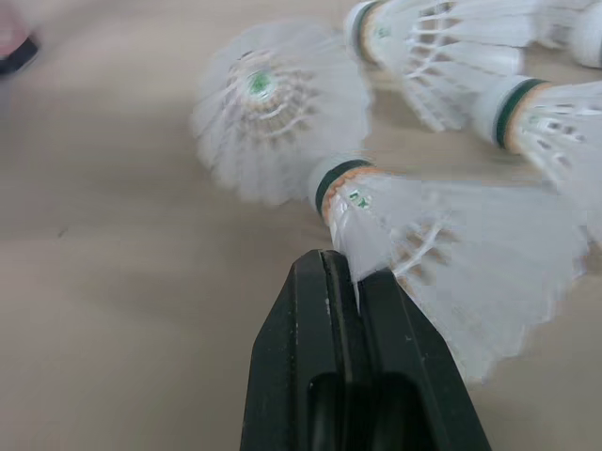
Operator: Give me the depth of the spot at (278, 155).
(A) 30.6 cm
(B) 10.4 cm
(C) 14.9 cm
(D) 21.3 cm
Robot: C
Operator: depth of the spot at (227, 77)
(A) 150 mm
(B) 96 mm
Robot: A
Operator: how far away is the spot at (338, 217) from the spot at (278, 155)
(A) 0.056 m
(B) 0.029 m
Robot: A
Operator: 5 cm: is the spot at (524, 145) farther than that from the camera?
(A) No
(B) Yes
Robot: B
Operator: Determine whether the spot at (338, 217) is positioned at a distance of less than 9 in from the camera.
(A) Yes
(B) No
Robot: A
